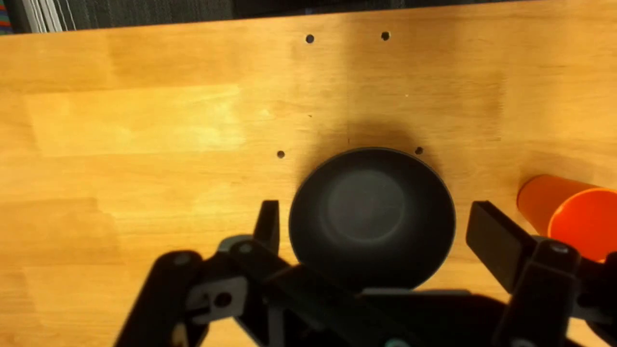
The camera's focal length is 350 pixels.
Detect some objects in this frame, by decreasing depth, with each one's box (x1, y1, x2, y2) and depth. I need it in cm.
- black bowl: [289, 147, 456, 291]; 43.4 cm
- orange cup: [517, 175, 617, 262]; 38.6 cm

